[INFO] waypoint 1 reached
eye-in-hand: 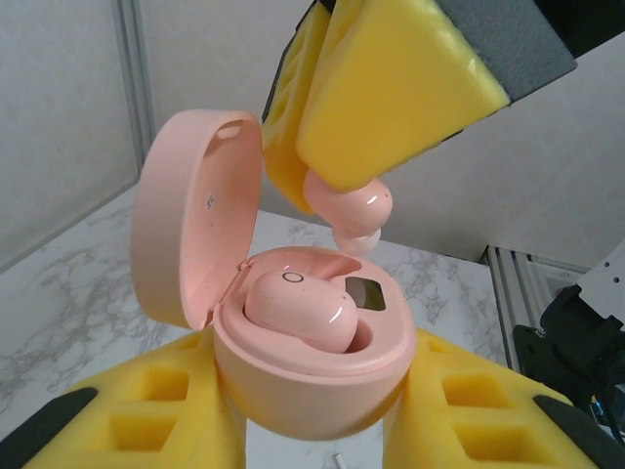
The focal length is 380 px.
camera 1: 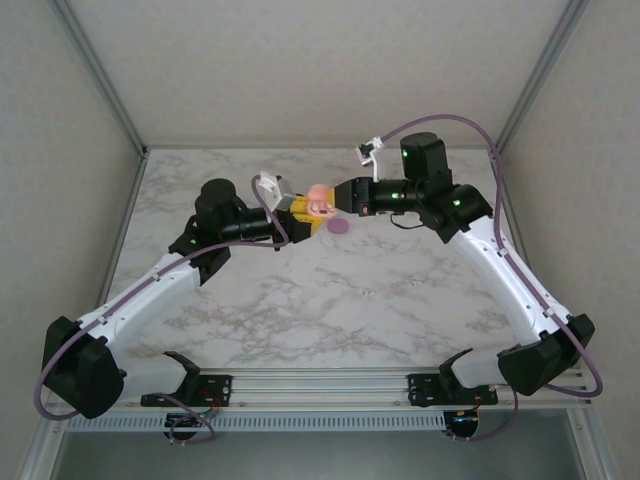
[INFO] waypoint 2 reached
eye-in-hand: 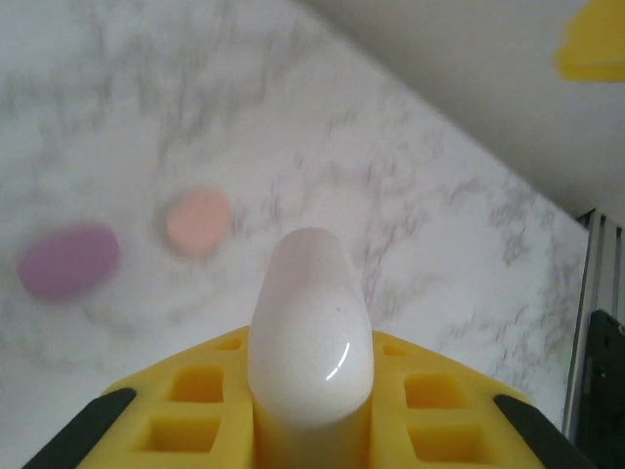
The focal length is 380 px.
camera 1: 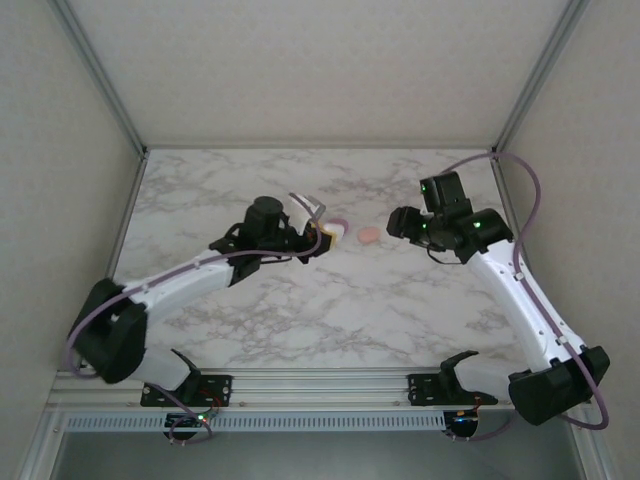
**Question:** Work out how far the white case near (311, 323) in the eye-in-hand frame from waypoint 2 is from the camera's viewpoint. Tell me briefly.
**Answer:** About 6.9 centimeters from the camera.

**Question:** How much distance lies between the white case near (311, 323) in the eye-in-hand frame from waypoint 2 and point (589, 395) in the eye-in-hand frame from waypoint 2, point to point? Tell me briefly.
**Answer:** Around 42.7 centimeters.

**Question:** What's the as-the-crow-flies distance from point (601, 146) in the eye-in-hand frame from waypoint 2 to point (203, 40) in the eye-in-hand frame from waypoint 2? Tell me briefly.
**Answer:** The distance is about 56.4 centimeters.

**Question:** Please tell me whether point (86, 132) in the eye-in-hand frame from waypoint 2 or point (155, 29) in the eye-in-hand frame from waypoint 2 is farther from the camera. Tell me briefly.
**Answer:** Probably point (155, 29) in the eye-in-hand frame from waypoint 2.

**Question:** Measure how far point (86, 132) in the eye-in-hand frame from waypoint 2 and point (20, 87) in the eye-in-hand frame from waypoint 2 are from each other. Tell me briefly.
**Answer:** Roughly 6.9 centimeters in a straight line.

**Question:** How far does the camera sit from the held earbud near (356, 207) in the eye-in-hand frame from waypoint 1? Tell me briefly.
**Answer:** It's roughly 8.3 centimeters from the lens.

